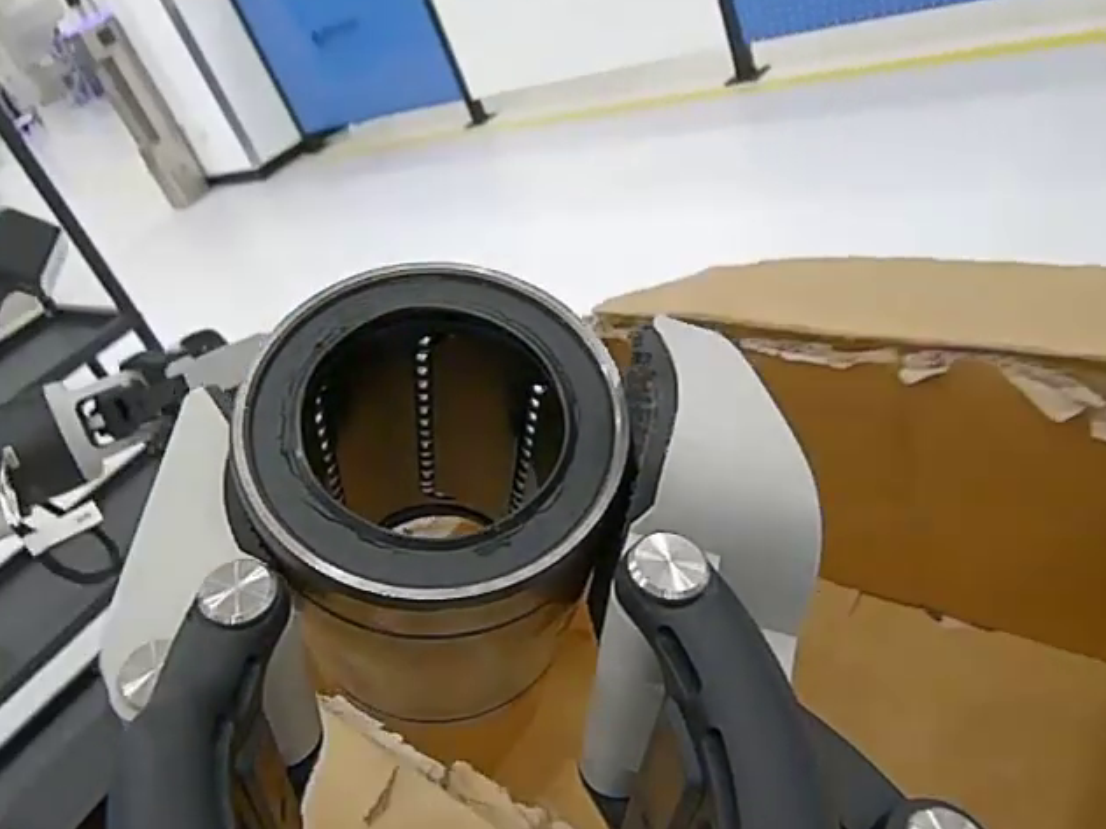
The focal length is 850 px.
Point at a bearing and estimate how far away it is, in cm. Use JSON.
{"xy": [425, 556], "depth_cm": 9.4}
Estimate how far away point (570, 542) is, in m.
0.096
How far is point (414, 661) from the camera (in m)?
0.102
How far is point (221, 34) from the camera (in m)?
4.402
